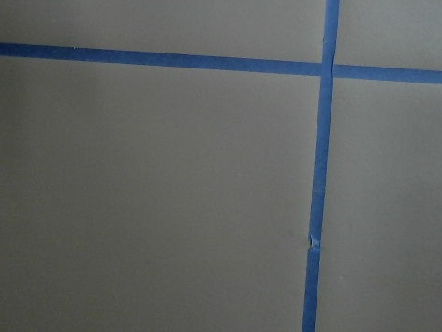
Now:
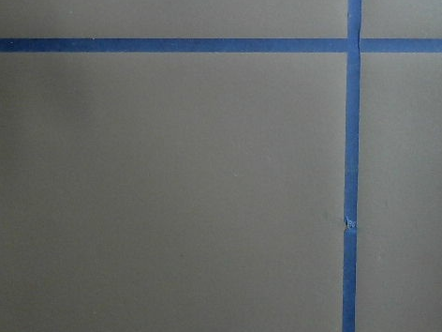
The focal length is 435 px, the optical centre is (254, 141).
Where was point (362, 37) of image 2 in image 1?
[336, 62]
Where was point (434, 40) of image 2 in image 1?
[405, 70]
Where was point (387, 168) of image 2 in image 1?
[353, 191]
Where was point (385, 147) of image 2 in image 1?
[352, 171]
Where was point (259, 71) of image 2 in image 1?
[234, 90]
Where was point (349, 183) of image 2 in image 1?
[316, 203]
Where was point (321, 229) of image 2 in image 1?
[286, 246]
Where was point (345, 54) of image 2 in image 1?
[318, 78]
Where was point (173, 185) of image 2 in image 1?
[144, 194]
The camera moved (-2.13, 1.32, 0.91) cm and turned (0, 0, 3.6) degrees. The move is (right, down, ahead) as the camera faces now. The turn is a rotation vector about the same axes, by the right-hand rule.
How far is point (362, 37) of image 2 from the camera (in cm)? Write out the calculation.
Match in image 1: (336, 62)
Lens distortion: small
Without the rotation = (336, 62) rotated by (0, 0, -3.6) degrees = (331, 57)
Parallax in x = 331 - 362 = -31 px
Pixels from centre = 331 - 254 = 77 px
Depth = (focal length · move right - pixels from centre · move ahead) / parallax = (435 · (-2.13) - 77 · 0.91) / (-31) = (-926.55 - 70.07) / (-31) = -996.62 / (-31) = 32.1 cm
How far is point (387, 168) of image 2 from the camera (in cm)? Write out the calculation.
Match in image 1: (353, 191)
Lens distortion: small
Without the rotation = (353, 191) rotated by (0, 0, -3.6) degrees = (356, 185)
Parallax in x = 356 - 387 = -31 px
Pixels from centre = 356 - 254 = 102 px
Depth = (focal length · move right - pixels from centre · move ahead) / parallax = (435 · (-2.13) - 102 · 0.91) / (-31) = (-926.55 - 92.82) / (-31) = -1019.37 / (-31) = 32.9 cm
